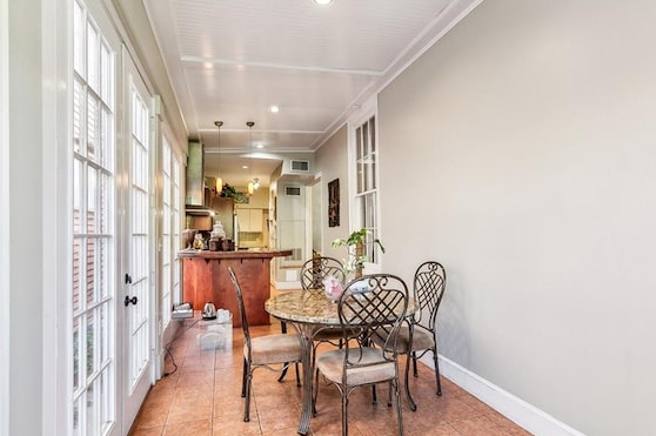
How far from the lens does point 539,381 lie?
221cm

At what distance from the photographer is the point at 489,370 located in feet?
8.59

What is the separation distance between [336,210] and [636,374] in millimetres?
4658

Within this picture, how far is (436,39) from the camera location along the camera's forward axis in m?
3.20

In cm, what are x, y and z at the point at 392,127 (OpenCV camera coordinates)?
(71, -99, 409)

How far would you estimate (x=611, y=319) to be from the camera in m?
1.81

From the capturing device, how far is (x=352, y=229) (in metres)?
5.32

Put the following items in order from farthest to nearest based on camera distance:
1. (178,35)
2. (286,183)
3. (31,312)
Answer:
(286,183)
(178,35)
(31,312)

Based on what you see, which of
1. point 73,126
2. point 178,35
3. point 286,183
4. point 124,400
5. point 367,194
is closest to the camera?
point 73,126

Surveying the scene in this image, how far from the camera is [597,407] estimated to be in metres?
1.87

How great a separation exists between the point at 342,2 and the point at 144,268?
2.47 metres

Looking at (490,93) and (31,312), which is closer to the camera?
(31,312)

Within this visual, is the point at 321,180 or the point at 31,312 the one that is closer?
the point at 31,312

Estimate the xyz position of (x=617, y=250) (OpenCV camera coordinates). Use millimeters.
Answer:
(1431, 163, 1784)

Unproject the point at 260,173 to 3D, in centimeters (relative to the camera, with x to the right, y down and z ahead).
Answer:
(-177, -117, 981)

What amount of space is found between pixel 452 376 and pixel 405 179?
6.31ft

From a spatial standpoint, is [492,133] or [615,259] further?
[492,133]

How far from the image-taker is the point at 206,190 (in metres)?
7.78

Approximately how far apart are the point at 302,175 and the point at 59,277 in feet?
21.3

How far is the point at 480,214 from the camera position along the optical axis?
8.96ft

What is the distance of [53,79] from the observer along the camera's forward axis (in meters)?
1.30

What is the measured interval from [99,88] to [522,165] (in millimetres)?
2429

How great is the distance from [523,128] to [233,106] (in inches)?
145
